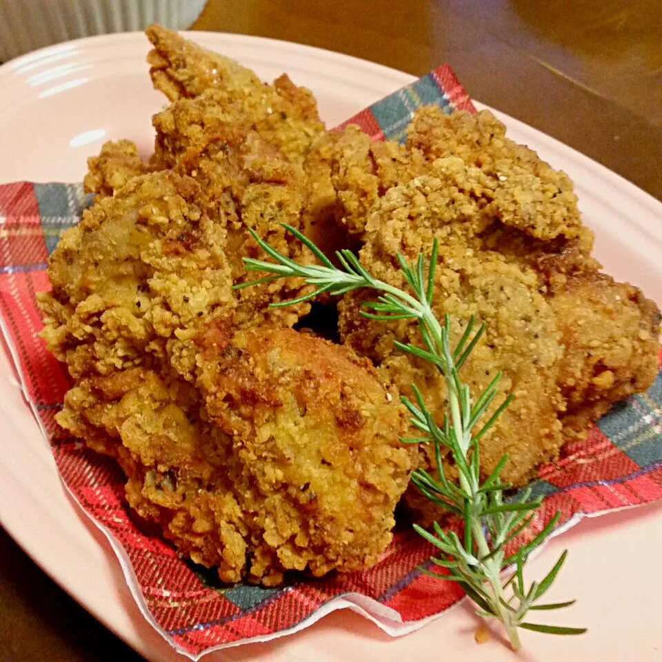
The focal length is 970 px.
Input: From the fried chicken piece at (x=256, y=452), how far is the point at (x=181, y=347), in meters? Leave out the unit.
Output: 0.033
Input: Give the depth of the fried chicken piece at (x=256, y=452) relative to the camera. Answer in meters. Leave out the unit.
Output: 0.230
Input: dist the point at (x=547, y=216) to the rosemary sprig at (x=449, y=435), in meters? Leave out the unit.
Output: 0.064
